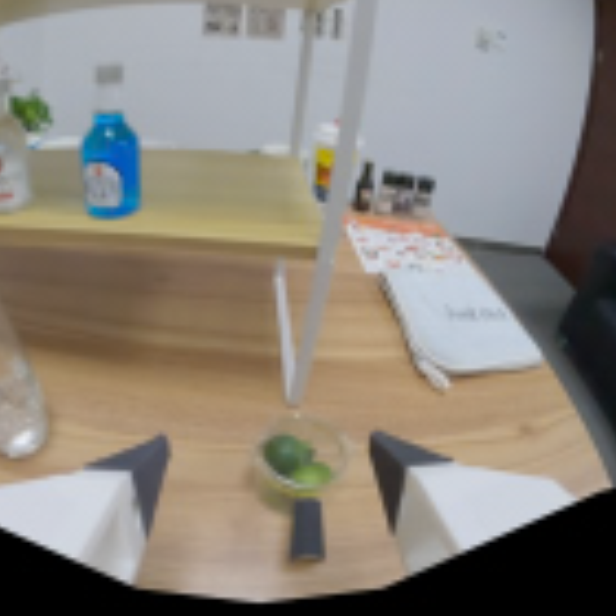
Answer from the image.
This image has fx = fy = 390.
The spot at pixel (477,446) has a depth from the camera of 12.5 in.
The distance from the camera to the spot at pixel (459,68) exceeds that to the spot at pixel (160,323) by 53.9 in.
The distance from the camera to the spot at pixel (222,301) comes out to 17.0 in.
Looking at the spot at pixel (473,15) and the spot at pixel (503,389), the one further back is the spot at pixel (473,15).
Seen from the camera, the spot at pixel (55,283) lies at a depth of 15.5 in.
